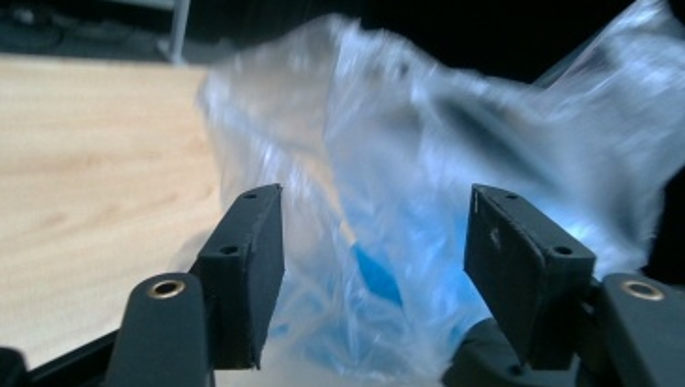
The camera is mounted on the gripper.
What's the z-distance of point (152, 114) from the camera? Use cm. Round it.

43

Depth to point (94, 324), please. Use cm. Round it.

24

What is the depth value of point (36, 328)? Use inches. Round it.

9

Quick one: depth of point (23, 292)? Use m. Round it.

0.23

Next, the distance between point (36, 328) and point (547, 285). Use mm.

264

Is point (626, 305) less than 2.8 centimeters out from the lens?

no

